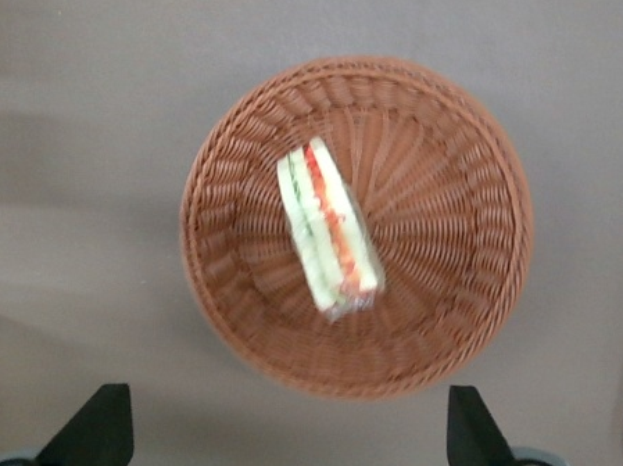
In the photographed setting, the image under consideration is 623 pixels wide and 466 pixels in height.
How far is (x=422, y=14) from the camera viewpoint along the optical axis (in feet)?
1.511

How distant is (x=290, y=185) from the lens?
44.1 cm

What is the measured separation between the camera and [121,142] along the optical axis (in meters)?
0.500

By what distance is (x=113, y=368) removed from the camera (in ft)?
1.788

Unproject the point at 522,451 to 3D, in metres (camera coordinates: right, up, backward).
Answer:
(0.212, -0.219, -0.534)

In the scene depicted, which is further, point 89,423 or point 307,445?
point 307,445

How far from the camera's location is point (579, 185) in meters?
0.480

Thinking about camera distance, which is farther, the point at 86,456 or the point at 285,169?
the point at 285,169

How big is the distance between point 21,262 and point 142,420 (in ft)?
0.643

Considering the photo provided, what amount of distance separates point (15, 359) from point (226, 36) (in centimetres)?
37.9

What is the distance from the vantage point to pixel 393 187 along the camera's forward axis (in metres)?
0.472

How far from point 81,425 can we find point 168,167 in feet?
1.306

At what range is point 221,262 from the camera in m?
0.485

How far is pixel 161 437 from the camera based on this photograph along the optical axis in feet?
1.825

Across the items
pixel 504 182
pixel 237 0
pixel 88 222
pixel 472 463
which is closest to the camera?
pixel 472 463

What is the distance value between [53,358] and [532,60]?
0.536 metres

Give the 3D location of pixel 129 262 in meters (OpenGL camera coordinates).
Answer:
(-0.173, -0.028, -0.522)

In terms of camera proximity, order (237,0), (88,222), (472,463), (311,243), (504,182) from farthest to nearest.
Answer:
1. (88,222)
2. (237,0)
3. (504,182)
4. (311,243)
5. (472,463)

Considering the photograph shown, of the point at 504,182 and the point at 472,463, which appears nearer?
the point at 472,463

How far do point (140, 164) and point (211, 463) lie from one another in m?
0.310

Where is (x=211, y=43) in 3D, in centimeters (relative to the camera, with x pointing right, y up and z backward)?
(-8.8, 16.8, -47.7)

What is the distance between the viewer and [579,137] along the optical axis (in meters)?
0.472

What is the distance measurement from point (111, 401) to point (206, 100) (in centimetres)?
38.8
